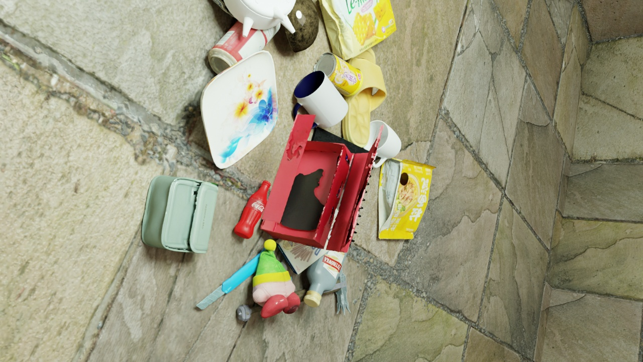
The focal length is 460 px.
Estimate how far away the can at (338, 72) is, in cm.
104.9
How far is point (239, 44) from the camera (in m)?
0.816
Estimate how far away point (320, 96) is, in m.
0.957
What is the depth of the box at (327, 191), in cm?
86.9
